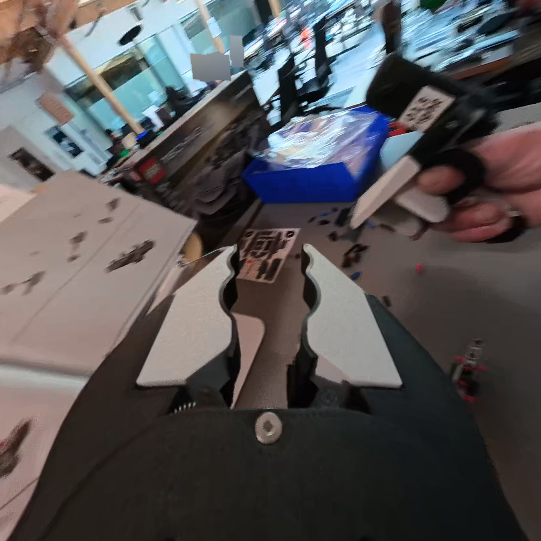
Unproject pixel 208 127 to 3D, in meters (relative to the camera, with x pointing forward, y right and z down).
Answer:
(0.526, -0.144, -0.331)

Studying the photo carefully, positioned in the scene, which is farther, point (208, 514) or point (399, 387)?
point (399, 387)

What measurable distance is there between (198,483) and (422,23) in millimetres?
2726

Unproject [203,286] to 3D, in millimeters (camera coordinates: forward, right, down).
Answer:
(97, -29, 7)

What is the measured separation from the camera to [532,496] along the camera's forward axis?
0.605ft

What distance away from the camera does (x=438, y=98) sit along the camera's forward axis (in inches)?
8.43

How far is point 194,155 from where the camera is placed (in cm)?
52.2

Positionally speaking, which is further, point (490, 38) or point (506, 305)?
point (490, 38)

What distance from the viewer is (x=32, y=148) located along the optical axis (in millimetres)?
4733

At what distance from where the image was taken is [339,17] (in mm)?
4554

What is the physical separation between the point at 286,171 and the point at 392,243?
0.27 meters

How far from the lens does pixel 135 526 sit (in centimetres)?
3.7

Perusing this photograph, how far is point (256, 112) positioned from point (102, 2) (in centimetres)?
730.7

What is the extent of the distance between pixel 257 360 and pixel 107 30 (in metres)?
7.76

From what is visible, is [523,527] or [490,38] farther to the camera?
[490,38]

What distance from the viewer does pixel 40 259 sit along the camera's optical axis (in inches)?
10.24

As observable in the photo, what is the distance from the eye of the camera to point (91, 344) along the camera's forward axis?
9.07 inches
